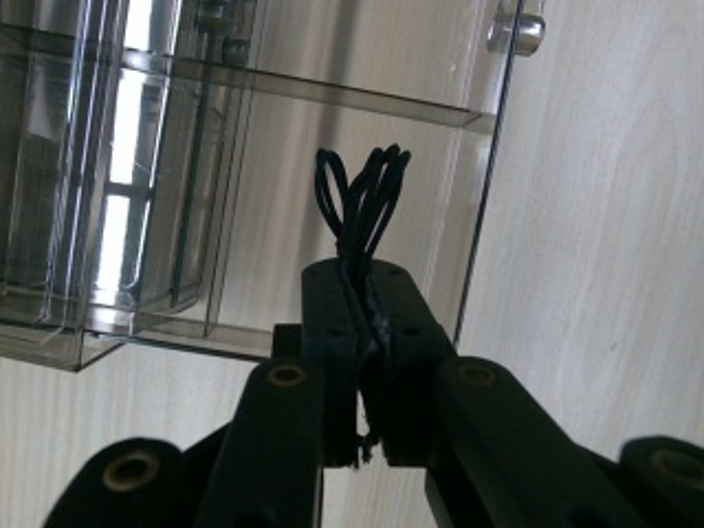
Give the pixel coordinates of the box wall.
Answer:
(69, 166)

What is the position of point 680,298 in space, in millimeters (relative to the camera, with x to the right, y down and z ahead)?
(146, 15, 224)

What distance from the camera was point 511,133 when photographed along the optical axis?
0.214 meters

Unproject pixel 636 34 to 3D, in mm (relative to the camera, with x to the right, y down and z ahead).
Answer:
(121, -98, 213)

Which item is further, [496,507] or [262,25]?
[262,25]

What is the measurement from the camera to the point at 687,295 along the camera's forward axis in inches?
8.84

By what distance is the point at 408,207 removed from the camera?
21.5 centimetres

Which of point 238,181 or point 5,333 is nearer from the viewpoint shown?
point 5,333

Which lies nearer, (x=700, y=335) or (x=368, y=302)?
(x=368, y=302)

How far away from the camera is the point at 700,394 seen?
0.229 m

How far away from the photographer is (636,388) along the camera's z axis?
0.745 feet

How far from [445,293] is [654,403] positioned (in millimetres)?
109

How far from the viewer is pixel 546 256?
22.0cm

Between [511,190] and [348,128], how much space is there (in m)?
0.077

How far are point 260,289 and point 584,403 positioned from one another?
0.157 m

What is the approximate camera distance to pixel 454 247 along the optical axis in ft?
0.713

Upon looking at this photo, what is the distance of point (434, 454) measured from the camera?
75 mm

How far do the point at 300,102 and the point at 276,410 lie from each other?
0.565 feet
